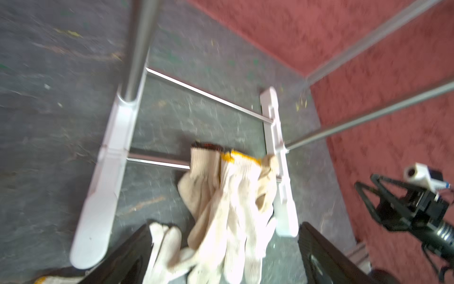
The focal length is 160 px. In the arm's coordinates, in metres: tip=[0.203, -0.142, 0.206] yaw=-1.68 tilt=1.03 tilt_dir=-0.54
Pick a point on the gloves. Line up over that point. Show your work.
Gloves: pixel (233, 197)
Spot straight below the gripper: (151, 223)
Offset right in the image ≈ 0.122 m
Offset up in the image ≈ 0.038 m
Image right, in the arm's axes = (cos(yaw), sin(yaw)) = (cos(-1.68), sin(-1.68)) = (-0.109, -0.994)
Image up, in the arm's axes = (-sin(yaw), cos(yaw)) = (0.994, -0.109)
Move = offset right × image right + offset up × image up = 0.122 × (-0.109, -0.994) + 0.038 × (0.994, -0.109) = (0.024, -0.125) m
Goal = tip + move = (0.203, -0.142) + (0.024, -0.125) = (0.227, -0.267) m
Distance to move = √(0.024² + (-0.125)²) = 0.127 m
Lined up already (within 0.02 m)? 0.127 ≥ 0.02, so no
